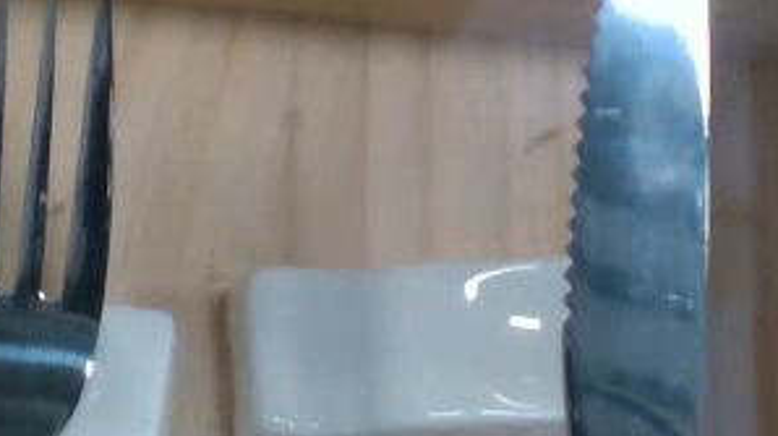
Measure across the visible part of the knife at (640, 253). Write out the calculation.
Real size ≈ 1.4 cm
Edge pixels: (571, 252), (707, 255)
Size in pixels = √((707 - 571)² + (255 - 252)²) = 136 px
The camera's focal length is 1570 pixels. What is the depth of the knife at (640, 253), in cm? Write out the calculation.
Depth = focal length · real size / size in pixels = 1570 · 1.4 / 136 = 16.2 cm
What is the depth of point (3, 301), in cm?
26.2
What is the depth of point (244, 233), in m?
0.292
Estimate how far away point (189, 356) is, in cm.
28.5
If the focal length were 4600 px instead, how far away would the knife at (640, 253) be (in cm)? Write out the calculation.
Depth = focal length · real size / size in pixels = 4600 · 1.4 / 136 = 47.4 cm
